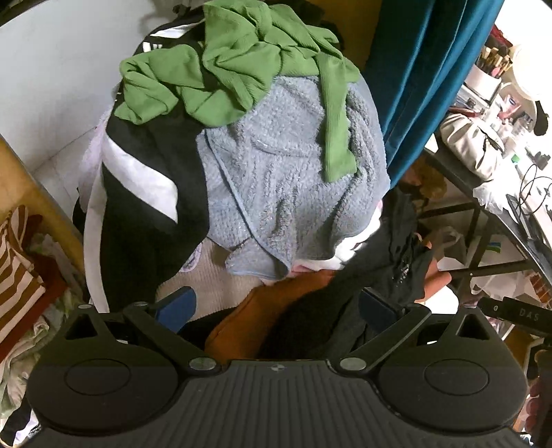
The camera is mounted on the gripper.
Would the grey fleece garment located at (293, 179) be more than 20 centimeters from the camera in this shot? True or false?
True.
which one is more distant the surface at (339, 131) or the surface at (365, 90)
The surface at (365, 90).
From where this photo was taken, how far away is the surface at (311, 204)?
33.5 centimeters.
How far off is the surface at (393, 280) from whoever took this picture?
41.7 centimeters.
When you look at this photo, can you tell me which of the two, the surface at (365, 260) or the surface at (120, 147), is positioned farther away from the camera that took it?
The surface at (365, 260).
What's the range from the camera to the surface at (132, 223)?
28.0 centimeters.
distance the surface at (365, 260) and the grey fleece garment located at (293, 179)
17.7 centimeters.
